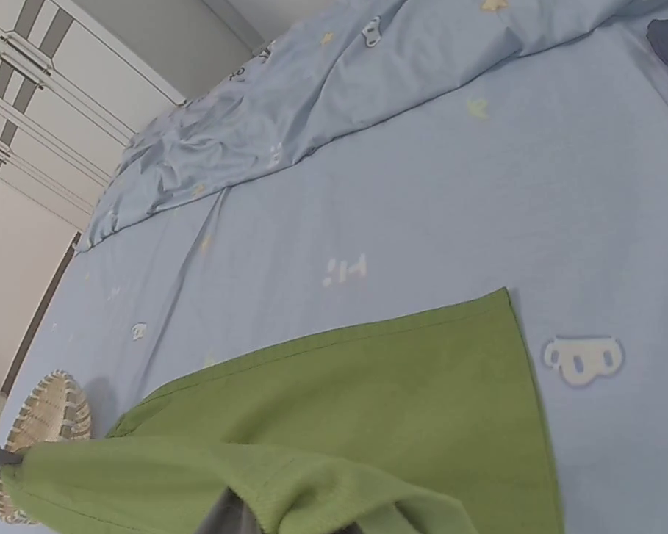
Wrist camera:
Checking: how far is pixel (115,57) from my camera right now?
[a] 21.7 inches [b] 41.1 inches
b
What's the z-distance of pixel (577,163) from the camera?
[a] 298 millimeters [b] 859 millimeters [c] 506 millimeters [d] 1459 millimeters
a
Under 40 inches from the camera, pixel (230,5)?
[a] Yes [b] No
b
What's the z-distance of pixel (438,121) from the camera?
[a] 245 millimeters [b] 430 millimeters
b
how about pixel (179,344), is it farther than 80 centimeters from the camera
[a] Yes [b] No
b
